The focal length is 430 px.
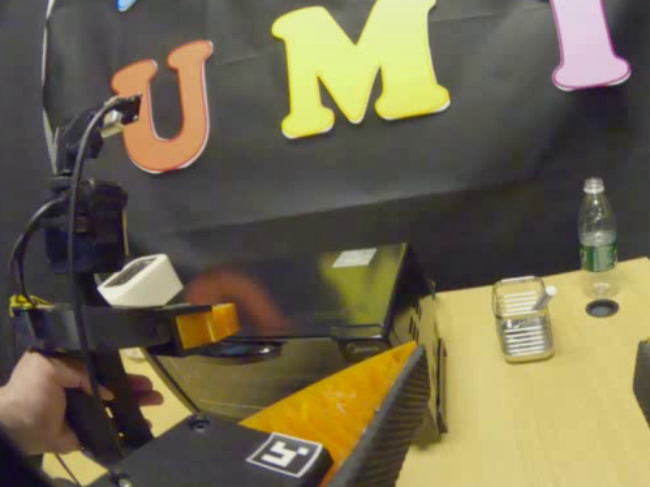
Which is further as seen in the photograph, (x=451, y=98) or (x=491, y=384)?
(x=451, y=98)

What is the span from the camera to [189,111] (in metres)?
0.917

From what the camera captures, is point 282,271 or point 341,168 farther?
point 341,168

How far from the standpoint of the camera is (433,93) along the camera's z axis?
2.503 ft

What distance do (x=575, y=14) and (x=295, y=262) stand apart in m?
0.741

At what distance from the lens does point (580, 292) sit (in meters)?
0.581

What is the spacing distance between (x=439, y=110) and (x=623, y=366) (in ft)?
2.068

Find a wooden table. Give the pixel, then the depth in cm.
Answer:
[563,453], 33.5 cm

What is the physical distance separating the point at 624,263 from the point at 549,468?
0.483 m

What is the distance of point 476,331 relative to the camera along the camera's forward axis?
59.8cm

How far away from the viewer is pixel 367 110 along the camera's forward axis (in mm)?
817

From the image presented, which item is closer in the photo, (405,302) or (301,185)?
(405,302)

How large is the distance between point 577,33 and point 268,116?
68.5 cm

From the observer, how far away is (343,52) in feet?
2.605

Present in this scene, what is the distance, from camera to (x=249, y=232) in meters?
0.968

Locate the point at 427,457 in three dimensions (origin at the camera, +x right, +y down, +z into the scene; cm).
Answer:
(8.2, 27.7, 40.9)

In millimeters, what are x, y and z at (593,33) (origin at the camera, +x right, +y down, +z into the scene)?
(491, -481, 593)

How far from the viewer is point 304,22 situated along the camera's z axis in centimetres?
79.3
